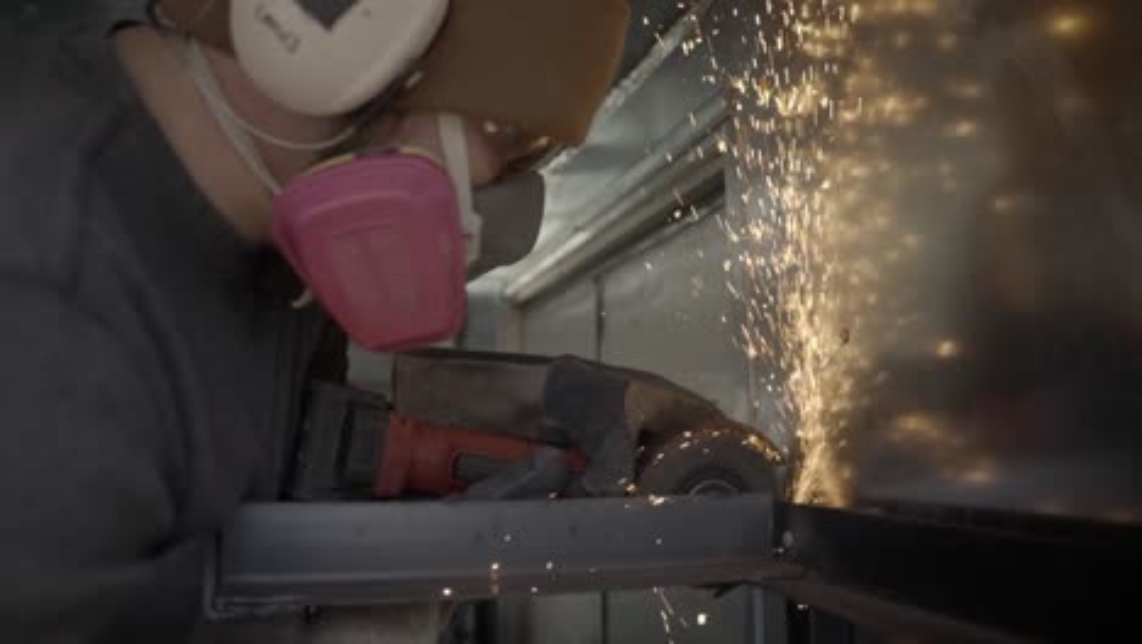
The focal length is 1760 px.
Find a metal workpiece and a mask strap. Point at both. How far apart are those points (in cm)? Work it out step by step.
Metal workpiece: at (481, 550), depth ≈ 100.5 cm
Mask strap: at (233, 132), depth ≈ 95.1 cm
Gap across the image ≈ 26.8 cm
Depth gap = 100.5 - 95.1 = 5.4 cm
Straight-line distance = √(gap across the image² + depth gap²) = √(26.8² + 5.4²) = 27.3 cm
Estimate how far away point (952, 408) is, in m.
0.936
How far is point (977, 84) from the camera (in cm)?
91.8
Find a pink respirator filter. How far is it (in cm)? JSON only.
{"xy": [379, 247], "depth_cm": 91.9}
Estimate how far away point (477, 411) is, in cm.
121.1
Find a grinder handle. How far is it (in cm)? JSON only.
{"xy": [447, 457], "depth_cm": 118.1}
